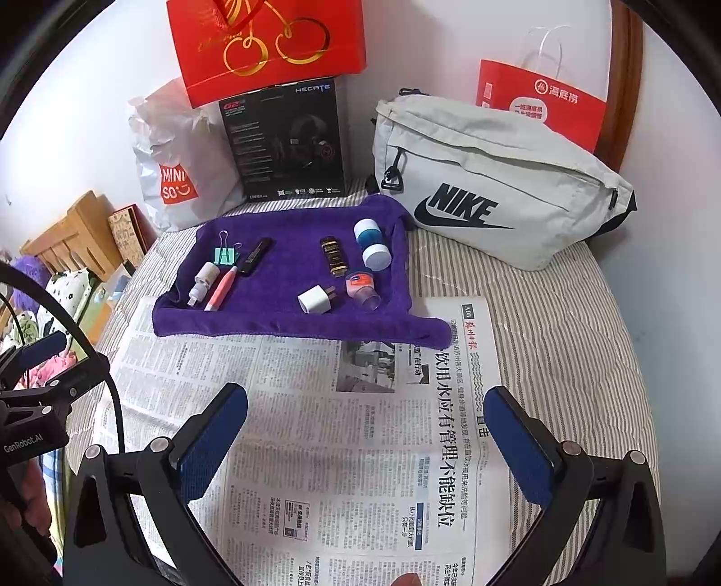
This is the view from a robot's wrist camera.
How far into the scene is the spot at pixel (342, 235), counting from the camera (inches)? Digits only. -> 16.3
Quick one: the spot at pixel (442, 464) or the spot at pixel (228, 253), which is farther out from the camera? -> spot at pixel (228, 253)
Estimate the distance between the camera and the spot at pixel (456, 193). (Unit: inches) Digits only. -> 13.3
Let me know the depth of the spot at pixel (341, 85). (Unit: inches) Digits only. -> 13.8
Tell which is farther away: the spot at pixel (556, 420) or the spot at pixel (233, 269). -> spot at pixel (233, 269)
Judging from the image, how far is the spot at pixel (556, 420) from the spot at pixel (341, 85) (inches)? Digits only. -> 22.2
